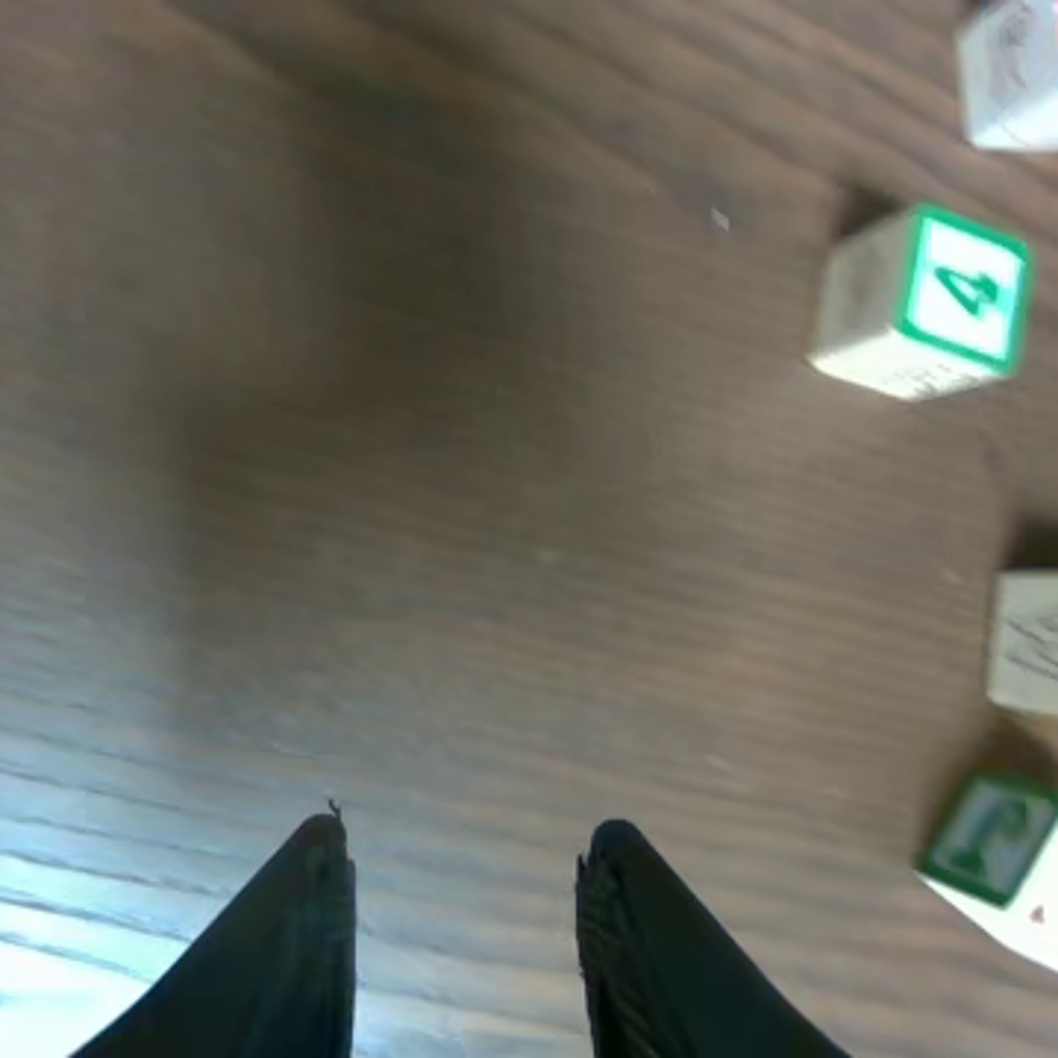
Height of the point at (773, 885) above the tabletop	0 mm
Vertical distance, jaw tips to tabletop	96 mm
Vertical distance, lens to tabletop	190 mm
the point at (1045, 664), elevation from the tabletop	17 mm
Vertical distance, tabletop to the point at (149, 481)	0 mm
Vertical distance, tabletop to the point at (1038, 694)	16 mm
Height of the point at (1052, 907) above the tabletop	30 mm
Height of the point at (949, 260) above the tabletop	30 mm
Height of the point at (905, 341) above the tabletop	29 mm
